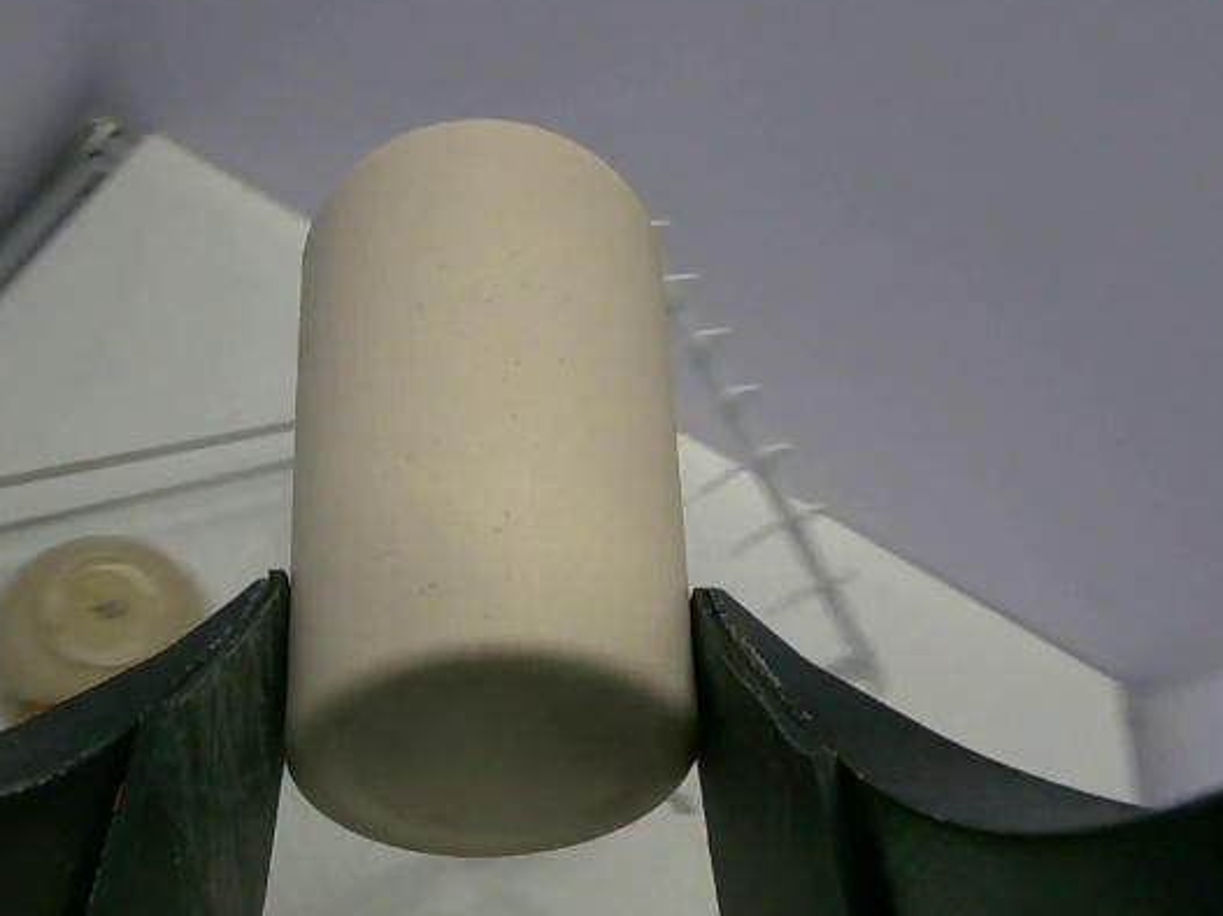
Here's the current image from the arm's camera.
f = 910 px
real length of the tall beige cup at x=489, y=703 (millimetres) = 117
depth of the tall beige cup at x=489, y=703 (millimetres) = 118
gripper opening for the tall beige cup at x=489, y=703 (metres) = 0.058
